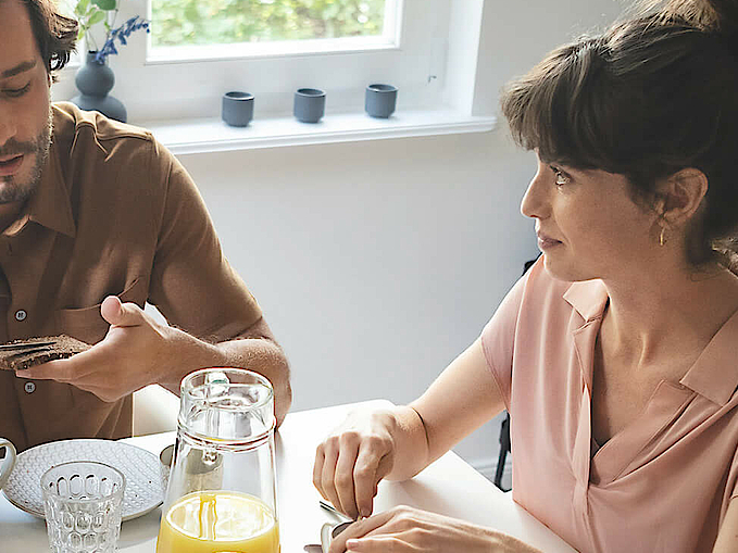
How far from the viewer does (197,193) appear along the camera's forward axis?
166 cm

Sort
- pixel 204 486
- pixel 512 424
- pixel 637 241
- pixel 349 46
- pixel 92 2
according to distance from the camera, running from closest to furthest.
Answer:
1. pixel 204 486
2. pixel 637 241
3. pixel 512 424
4. pixel 92 2
5. pixel 349 46

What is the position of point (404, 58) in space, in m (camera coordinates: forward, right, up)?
(2.71, 0.07, 0.46)

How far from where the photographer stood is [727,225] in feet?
4.13

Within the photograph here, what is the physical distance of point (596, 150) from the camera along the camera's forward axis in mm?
1212

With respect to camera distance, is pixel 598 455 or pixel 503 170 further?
pixel 503 170

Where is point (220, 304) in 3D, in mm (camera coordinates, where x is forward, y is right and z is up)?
(1655, -194, -37)

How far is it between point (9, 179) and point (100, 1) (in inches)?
33.4

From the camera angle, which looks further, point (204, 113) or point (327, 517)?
point (204, 113)

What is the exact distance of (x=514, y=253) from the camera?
285cm

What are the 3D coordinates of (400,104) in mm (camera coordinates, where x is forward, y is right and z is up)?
(2739, 62, 363)

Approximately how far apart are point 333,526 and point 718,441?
1.20 ft

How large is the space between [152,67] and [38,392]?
106 centimetres

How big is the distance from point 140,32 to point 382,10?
1.74 feet

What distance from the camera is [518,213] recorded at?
283 cm

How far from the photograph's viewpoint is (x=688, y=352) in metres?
1.30

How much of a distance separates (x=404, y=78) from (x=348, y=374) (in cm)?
64

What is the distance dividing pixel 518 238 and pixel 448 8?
524mm

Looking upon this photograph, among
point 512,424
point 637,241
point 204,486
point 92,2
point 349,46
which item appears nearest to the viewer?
point 204,486

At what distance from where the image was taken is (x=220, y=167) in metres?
2.44

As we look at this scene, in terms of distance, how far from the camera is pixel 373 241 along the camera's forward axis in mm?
2694

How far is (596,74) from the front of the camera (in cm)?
120

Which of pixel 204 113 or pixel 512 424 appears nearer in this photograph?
pixel 512 424
